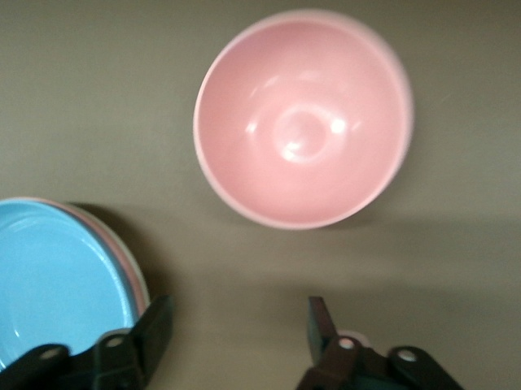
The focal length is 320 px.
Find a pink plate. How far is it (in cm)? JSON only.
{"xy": [303, 115], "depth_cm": 24.1}
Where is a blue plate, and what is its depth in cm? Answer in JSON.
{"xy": [66, 292], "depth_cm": 26.8}
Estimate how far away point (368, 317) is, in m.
0.246
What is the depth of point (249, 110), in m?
0.237
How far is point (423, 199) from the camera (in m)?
0.237
